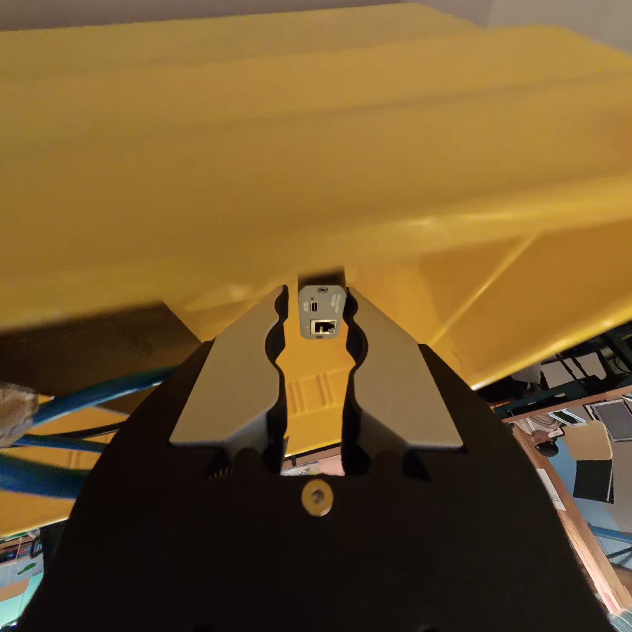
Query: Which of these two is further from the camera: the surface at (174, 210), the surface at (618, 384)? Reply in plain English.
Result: For the surface at (174, 210) versus the surface at (618, 384), the deeper object is the surface at (618, 384).
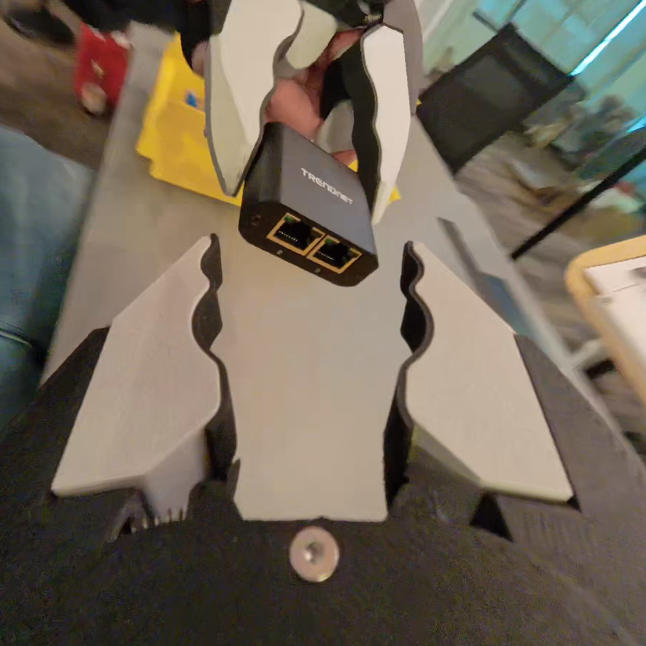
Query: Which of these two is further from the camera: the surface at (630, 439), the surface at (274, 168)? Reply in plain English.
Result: For the surface at (630, 439) versus the surface at (274, 168), the deeper object is the surface at (630, 439).
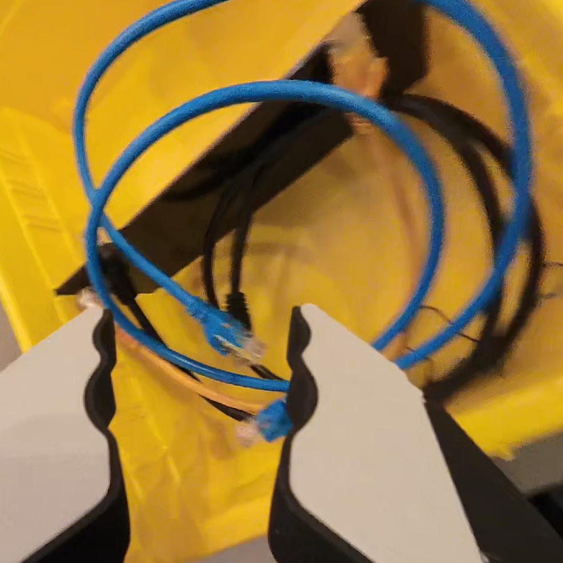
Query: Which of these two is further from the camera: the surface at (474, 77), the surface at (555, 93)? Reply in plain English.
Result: For the surface at (474, 77) versus the surface at (555, 93), the deeper object is the surface at (474, 77).
